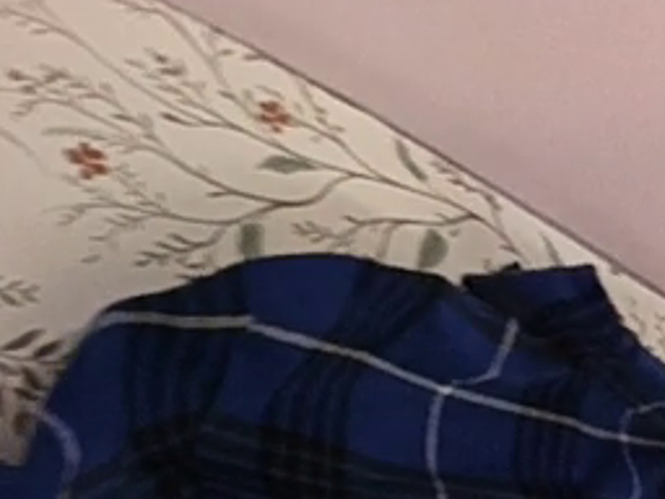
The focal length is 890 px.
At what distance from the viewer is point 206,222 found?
322mm

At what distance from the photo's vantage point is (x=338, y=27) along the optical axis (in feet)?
1.25

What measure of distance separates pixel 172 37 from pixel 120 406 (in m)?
0.17

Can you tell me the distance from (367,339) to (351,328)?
0.01 m

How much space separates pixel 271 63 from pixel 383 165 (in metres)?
0.07

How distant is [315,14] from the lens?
37.3 cm

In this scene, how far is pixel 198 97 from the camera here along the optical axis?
0.34m

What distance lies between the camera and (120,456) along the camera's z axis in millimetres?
238

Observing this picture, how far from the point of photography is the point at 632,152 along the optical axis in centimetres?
44.2

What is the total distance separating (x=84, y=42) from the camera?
12.43 inches

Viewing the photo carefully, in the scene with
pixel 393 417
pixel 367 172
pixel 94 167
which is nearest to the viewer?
pixel 94 167

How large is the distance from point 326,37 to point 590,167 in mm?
164

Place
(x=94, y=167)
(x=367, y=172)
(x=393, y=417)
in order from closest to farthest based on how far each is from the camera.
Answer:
1. (x=94, y=167)
2. (x=393, y=417)
3. (x=367, y=172)

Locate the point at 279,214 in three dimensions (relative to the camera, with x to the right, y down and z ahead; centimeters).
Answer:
(-2.1, -1.4, 34.6)

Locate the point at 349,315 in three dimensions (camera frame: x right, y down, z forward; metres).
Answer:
(0.006, 0.022, 0.300)

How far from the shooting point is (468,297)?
0.33 meters

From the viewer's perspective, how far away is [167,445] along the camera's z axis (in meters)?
0.27

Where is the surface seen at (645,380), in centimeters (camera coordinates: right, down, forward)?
(13.0, 5.3, 35.0)

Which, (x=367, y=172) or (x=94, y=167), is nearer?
(x=94, y=167)

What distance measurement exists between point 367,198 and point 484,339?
8.5 cm

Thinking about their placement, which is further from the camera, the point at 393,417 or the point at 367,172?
the point at 367,172

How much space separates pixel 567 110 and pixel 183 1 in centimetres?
18.9
